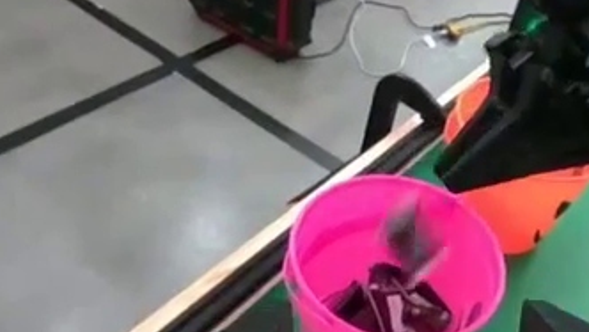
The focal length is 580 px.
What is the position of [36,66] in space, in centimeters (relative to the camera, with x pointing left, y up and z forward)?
(88.3, 33.5, 215.0)

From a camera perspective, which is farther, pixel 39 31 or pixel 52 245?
pixel 39 31

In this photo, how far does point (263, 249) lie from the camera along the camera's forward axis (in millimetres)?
496

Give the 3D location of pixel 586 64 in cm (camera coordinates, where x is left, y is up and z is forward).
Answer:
(-13.3, 4.6, 25.3)

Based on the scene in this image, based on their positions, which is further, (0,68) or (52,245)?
(0,68)

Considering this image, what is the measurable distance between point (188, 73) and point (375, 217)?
184.7cm

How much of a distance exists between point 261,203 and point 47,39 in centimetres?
112.1

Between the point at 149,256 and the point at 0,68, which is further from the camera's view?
the point at 0,68

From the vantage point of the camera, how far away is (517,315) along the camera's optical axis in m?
0.478

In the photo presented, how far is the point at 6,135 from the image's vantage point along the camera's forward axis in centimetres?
187.5

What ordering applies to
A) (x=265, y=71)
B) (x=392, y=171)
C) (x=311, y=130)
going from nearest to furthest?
1. (x=392, y=171)
2. (x=311, y=130)
3. (x=265, y=71)

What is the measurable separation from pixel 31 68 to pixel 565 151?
2158 millimetres

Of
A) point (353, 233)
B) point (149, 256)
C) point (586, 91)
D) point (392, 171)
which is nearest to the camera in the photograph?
point (586, 91)

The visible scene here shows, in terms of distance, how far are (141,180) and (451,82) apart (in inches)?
50.20

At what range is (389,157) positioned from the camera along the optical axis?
60.9 cm

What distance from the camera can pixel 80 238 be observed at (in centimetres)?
158.8

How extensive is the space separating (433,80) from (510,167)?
2.104 m

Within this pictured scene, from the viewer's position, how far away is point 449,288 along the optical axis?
431 millimetres

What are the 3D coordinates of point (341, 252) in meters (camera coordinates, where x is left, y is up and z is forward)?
(-0.038, -0.069, 0.452)

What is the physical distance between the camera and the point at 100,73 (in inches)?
84.81

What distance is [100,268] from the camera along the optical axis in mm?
1521

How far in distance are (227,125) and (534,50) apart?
68.81 inches

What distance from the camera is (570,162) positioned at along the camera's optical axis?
284mm
